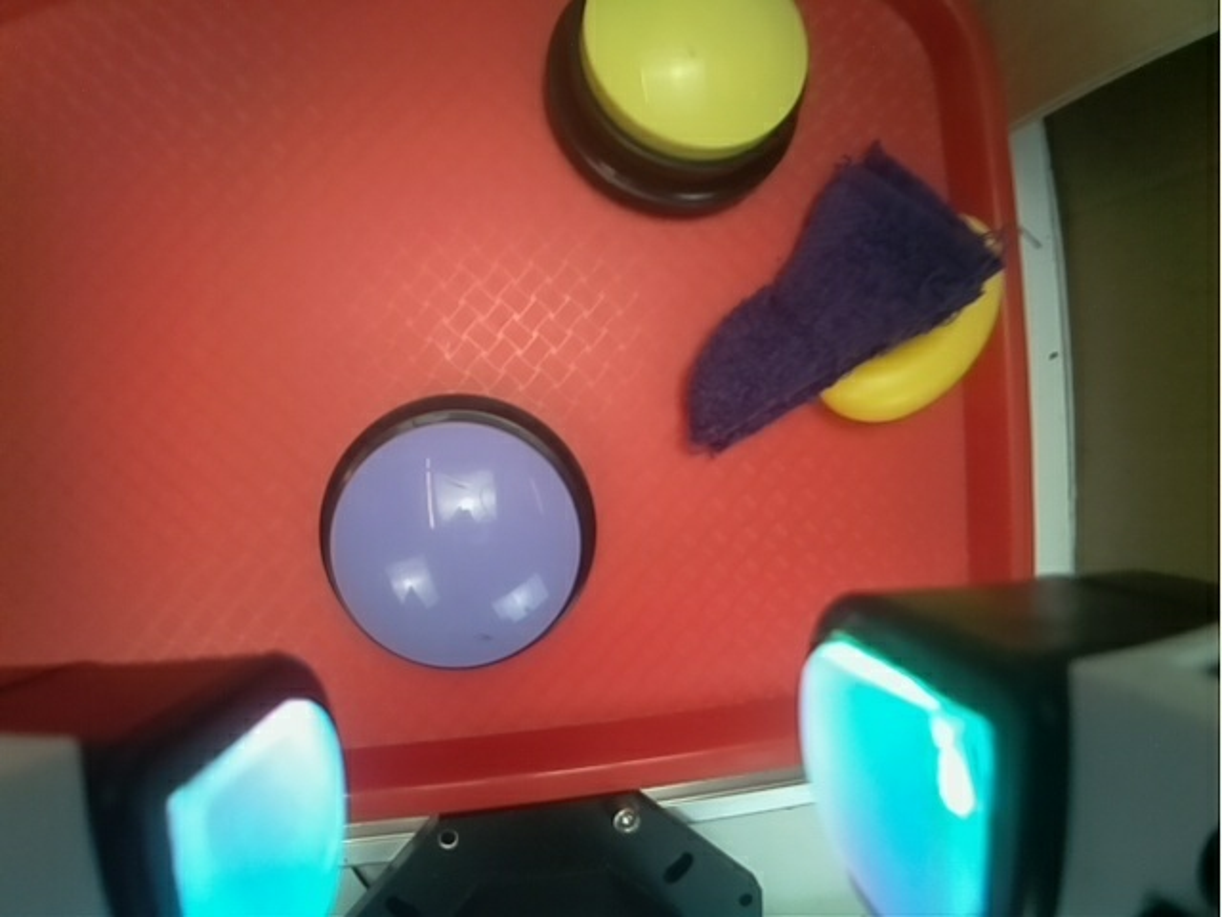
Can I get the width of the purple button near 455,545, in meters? I'd estimate 0.080 meters.
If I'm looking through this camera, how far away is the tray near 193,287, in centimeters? Maybe 19.5 centimeters.
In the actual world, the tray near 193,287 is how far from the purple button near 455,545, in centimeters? I'd say 12.0 centimeters.
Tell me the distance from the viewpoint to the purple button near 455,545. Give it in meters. It's roughly 0.178 meters from the lens.
